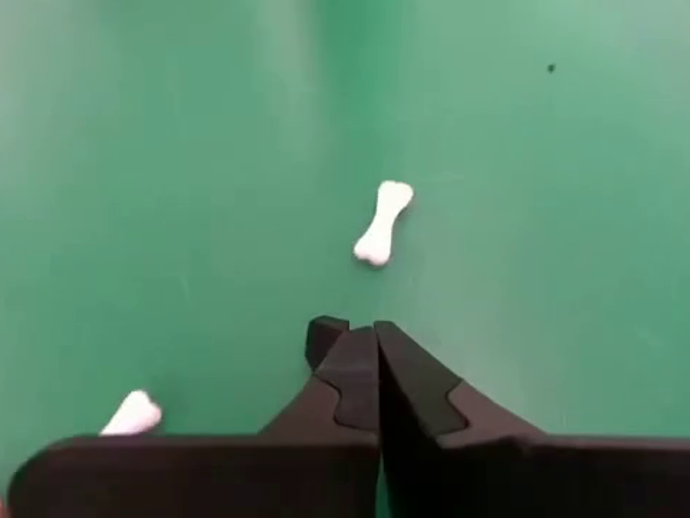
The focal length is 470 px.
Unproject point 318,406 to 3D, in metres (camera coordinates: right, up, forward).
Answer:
(-0.004, -0.020, 0.064)

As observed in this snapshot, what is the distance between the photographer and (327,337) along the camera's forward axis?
0.356 feet

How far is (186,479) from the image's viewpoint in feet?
0.11

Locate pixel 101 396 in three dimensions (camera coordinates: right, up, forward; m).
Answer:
(-0.053, -0.030, 0.099)

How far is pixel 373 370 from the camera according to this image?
0.08 metres

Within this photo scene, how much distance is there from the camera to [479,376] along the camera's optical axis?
0.12 meters

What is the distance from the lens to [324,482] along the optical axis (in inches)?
1.34

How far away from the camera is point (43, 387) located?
109mm

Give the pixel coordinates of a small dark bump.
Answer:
[325,334]

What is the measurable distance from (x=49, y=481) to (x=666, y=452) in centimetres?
4.5

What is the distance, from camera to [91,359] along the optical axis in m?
0.10

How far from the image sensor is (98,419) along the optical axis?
0.320ft
